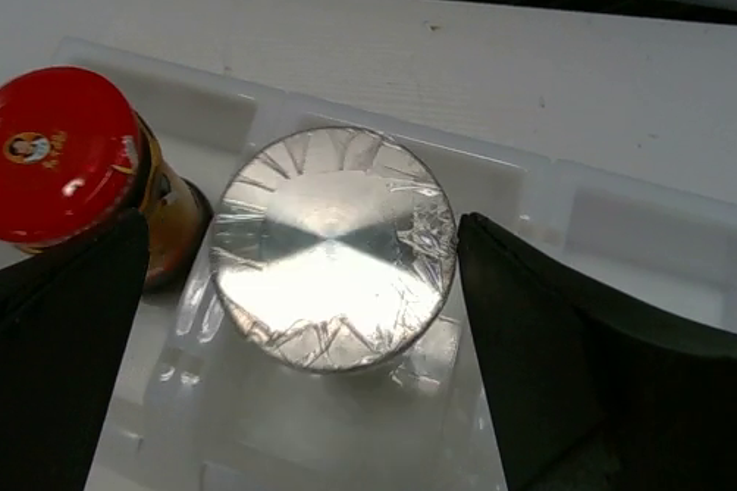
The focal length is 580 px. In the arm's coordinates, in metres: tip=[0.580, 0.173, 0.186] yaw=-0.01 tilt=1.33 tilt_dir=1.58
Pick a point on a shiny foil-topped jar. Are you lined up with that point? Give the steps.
Shiny foil-topped jar: pixel (333, 246)
Spot straight below the gripper: (303, 229)
Gap right in the image ≈ 0.008 m
Gap up in the image ≈ -0.005 m
Image right, in the arm's axes = (cos(yaw), sin(yaw)) = (cos(-0.01), sin(-0.01)) = (1.000, -0.010)
Image up, in the arm's axes = (-sin(yaw), cos(yaw)) = (0.010, 1.000)
Move = gap right * image right + gap up * image up = 0.008 * (1.000, -0.010) + (-0.005) * (0.010, 1.000) = (0.008, -0.005) m
Target = tip + move = (0.580, 0.173) + (0.008, -0.005) = (0.588, 0.168) m
Distance to move = sqrt(0.008^2 + (-0.005)^2) = 0.009 m
Lined up (within 0.02 m)? 0.009 < 0.02, so yes
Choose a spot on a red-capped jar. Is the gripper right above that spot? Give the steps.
Red-capped jar: pixel (49, 155)
Spot straight below the gripper: (303, 229)
Gap right in the image ≈ -0.090 m
Gap up in the image ≈ 0.035 m
Image right, in the arm's axes = (cos(yaw), sin(yaw)) = (cos(-0.01), sin(-0.01)) = (1.000, -0.010)
Image up, in the arm's axes = (-sin(yaw), cos(yaw)) = (0.010, 1.000)
Move = gap right * image right + gap up * image up = -0.090 * (1.000, -0.010) + 0.035 * (0.010, 1.000) = (-0.090, 0.036) m
Target = tip + move = (0.580, 0.173) + (-0.090, 0.036) = (0.490, 0.209) m
Distance to move = sqrt((-0.090)^2 + 0.036^2) = 0.097 m
Lined up (within 0.02 m)? 0.097 >= 0.02, so no
